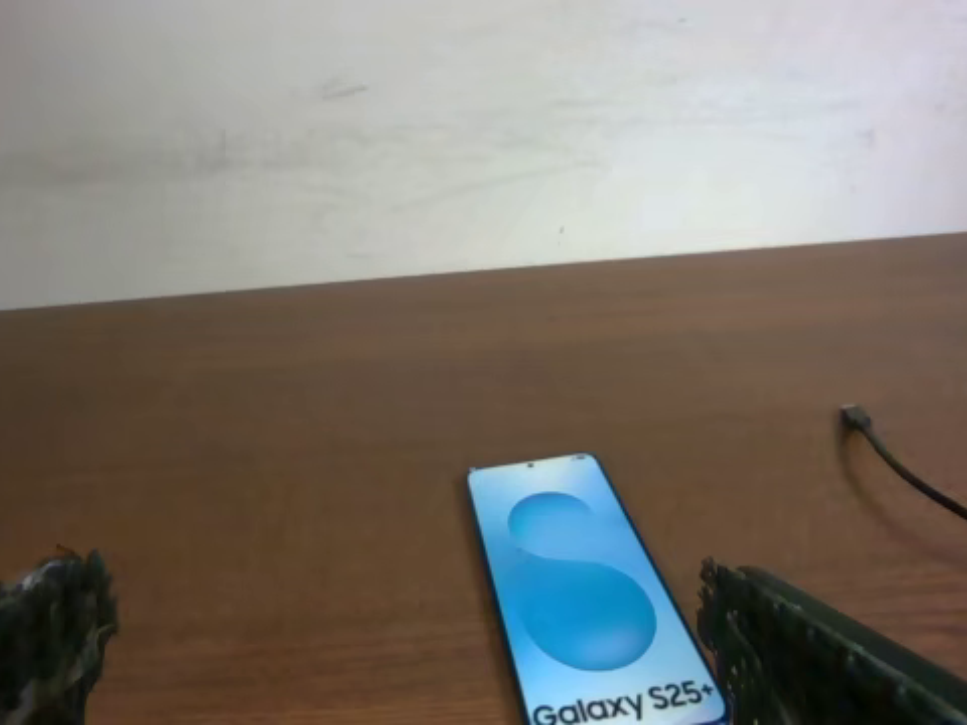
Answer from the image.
From the jaws, how far left or right is the phone at <609, 663>?
A. right by 76 millimetres
B. left by 76 millimetres
A
How far above or below the gripper's pointing line does the phone at <609, 663> sit in the in-hand camera?
A. down by 148 millimetres
B. up by 148 millimetres
A
